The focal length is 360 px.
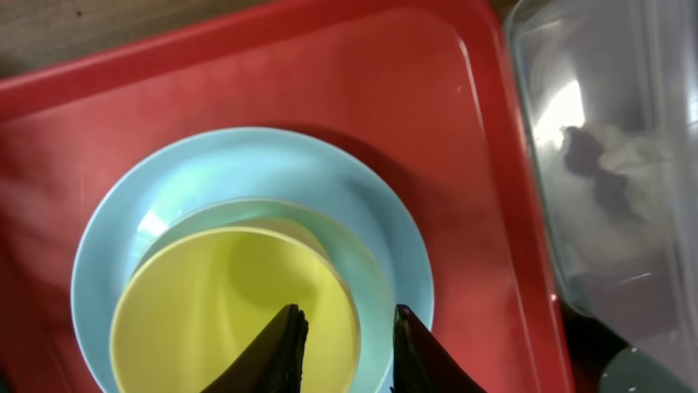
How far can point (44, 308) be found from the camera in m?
0.200

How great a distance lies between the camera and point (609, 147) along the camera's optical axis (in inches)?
7.54

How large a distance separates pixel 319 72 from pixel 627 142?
0.170 m

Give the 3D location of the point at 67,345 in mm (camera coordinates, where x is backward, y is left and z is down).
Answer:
(-204, 165, 86)

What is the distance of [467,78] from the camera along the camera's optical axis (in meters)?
0.194

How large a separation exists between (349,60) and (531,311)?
0.182 m

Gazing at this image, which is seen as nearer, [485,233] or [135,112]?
[135,112]

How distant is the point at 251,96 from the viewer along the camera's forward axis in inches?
7.50

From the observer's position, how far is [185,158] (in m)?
0.186

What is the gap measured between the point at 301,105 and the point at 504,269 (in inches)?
6.03

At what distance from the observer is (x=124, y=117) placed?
188 mm

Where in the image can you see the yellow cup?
(218, 317)

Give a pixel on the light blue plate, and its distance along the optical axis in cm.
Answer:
[120,207], 18.6 cm

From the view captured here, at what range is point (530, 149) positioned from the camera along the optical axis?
19.9 cm

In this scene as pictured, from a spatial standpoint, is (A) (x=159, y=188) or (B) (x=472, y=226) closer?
(A) (x=159, y=188)

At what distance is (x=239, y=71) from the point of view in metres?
0.188

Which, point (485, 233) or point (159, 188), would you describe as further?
point (485, 233)

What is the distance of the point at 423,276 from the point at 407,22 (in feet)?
0.452

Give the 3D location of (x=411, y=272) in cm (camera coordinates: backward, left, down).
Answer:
(-19.7, -3.5, 4.2)
